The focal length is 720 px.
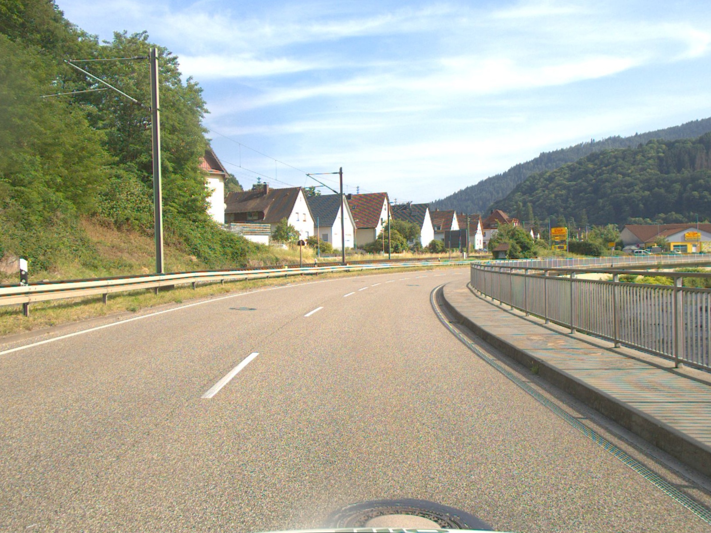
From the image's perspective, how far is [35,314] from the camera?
1438cm

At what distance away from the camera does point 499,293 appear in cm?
2339

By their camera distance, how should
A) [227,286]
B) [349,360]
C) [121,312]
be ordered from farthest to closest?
[227,286]
[121,312]
[349,360]

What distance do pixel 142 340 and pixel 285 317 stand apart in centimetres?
607

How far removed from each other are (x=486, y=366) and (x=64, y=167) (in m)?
30.1

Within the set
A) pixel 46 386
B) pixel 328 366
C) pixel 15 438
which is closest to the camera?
pixel 15 438

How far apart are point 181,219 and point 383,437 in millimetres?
45871

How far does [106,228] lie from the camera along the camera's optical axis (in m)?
43.5

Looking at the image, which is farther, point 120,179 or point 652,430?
point 120,179

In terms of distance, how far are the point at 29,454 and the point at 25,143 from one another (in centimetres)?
3175

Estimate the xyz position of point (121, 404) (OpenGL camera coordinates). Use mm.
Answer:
(-2411, -1360, -7399)

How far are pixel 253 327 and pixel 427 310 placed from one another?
27.4ft

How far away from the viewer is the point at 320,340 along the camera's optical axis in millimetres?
13819

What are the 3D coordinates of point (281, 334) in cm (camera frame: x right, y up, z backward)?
(-149, -132, -1456)

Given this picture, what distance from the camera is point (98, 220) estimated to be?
43382 millimetres

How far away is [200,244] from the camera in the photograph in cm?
4989

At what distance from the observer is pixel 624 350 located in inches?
430

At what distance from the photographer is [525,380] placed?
9.50 m

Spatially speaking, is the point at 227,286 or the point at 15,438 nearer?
the point at 15,438

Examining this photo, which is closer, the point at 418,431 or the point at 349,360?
the point at 418,431

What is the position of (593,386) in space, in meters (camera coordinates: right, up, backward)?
(2.69, -1.29, -8.11)

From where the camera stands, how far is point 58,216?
34.7m

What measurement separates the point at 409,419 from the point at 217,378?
3.09 meters
